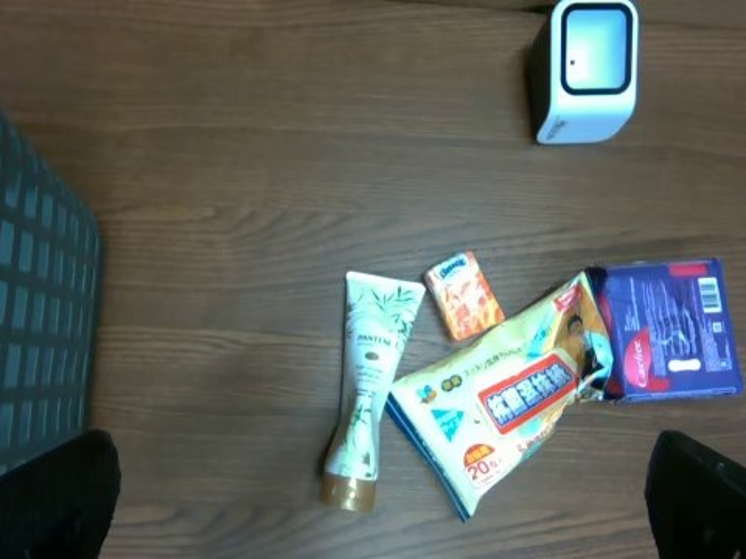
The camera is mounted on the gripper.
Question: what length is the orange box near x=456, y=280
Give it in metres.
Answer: 0.074 metres

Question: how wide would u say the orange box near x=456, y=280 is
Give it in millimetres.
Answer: 52 millimetres

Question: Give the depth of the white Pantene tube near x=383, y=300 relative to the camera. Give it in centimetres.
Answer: 48.5 centimetres

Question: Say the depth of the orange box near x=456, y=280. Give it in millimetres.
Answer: 485 millimetres

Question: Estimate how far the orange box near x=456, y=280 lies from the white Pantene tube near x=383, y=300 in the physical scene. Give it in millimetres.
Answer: 73 millimetres

